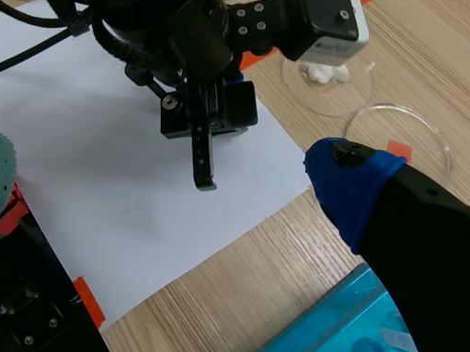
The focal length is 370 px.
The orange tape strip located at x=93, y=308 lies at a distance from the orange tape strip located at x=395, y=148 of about 27.9 centimetres.
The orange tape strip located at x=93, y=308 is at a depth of 24.5 centimetres.
